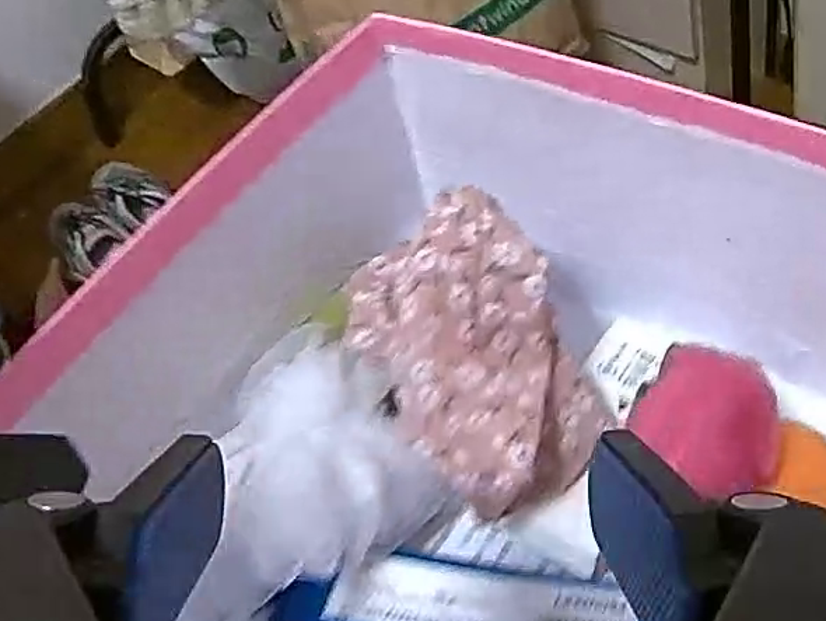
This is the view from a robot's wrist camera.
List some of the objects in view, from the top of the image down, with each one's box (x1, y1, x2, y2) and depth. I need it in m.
- pink floral cloth: [346, 186, 609, 519], 0.266 m
- pink ball: [629, 345, 778, 500], 0.247 m

